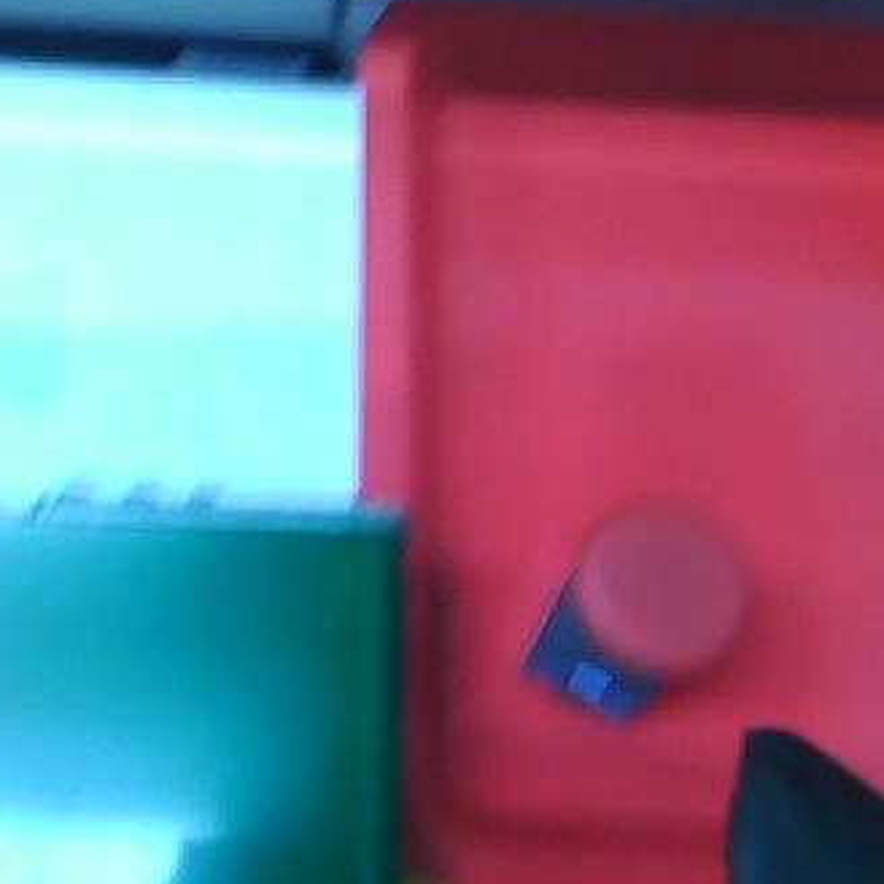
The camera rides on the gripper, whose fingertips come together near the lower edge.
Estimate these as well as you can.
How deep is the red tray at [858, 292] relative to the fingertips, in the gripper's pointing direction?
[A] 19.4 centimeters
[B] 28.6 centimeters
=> B
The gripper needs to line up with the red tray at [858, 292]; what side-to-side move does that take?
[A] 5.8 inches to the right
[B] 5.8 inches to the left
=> A
